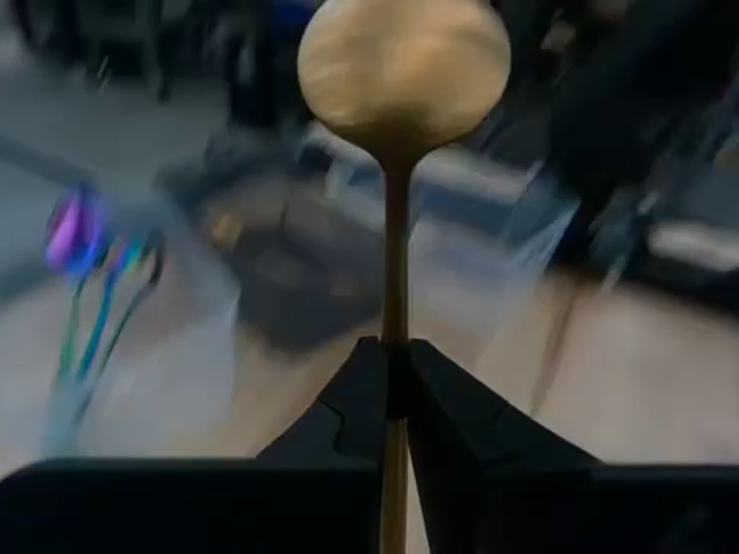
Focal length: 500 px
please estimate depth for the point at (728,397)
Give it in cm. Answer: Approximately 38.1 centimetres.
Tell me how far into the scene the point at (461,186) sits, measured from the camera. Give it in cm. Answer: It's 58.2 centimetres away.
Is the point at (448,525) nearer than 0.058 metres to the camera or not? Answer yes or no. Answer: No.
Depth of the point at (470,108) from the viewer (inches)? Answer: About 3.7 inches from the camera.
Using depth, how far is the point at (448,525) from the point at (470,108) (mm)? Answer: I get 72 millimetres.
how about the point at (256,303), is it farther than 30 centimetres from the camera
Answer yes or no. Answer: Yes.
